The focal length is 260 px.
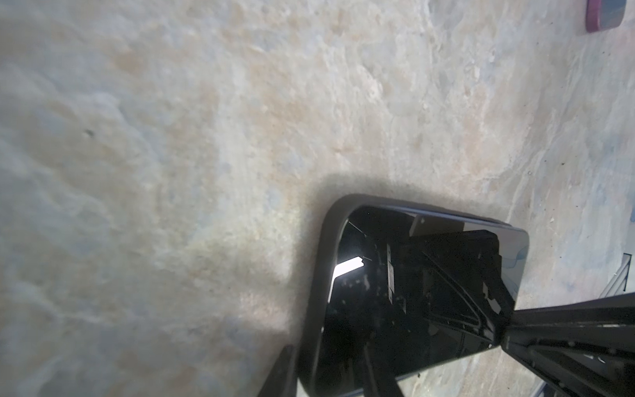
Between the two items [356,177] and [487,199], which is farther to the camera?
[487,199]

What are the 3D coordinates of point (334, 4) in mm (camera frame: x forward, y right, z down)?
(88, 6, -60)

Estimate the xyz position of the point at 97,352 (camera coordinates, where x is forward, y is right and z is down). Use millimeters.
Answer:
(66, -55, 36)

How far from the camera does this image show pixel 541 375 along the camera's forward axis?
140 millimetres

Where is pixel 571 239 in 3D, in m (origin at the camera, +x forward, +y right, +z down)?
(0.263, 0.270, 0.040)

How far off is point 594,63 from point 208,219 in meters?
0.337

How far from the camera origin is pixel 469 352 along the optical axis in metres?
0.140

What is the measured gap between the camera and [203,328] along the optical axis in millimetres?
79

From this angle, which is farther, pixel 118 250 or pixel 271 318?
pixel 271 318

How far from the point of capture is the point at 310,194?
0.092 meters

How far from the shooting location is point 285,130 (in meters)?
0.085

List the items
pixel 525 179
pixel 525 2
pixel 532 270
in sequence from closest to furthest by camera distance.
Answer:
pixel 525 2
pixel 525 179
pixel 532 270

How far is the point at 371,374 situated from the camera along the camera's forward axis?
0.246 ft

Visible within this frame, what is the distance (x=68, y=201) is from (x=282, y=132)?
54 millimetres

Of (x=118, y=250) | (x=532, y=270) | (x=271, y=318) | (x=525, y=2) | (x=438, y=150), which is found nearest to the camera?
(x=118, y=250)

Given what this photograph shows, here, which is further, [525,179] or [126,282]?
[525,179]

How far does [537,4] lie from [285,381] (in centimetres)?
23.2

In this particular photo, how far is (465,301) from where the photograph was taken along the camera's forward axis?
5.17 inches

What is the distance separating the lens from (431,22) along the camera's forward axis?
113 millimetres

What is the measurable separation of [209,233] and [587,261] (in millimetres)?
445

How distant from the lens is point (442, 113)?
124 millimetres

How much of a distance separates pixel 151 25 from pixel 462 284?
15.2 cm

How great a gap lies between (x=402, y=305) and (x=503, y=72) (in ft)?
0.454
